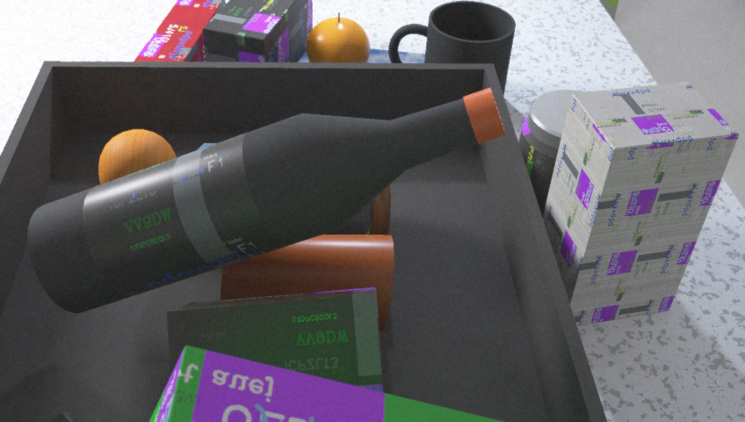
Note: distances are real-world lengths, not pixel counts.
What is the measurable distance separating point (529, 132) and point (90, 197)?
0.332m

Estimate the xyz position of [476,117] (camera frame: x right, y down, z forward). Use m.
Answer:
(0.061, -0.055, 0.493)

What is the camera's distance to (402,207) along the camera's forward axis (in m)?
0.719

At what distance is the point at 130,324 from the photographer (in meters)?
0.607

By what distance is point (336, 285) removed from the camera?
56.6cm

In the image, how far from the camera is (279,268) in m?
0.566

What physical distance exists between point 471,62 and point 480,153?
3.34 inches

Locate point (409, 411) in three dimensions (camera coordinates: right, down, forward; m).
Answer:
(0.016, 0.086, 0.361)

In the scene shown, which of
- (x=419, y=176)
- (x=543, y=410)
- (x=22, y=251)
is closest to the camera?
(x=543, y=410)

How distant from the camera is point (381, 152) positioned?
50.0 cm

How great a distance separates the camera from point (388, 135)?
50.3 centimetres

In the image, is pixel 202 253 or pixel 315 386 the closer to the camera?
pixel 315 386

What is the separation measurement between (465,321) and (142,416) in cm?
23.7

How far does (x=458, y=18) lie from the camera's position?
839mm

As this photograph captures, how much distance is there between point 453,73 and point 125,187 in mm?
346

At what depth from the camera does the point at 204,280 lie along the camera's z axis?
644 mm

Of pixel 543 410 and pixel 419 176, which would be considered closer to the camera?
pixel 543 410

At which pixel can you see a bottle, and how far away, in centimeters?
(237,200), 49.8 centimeters
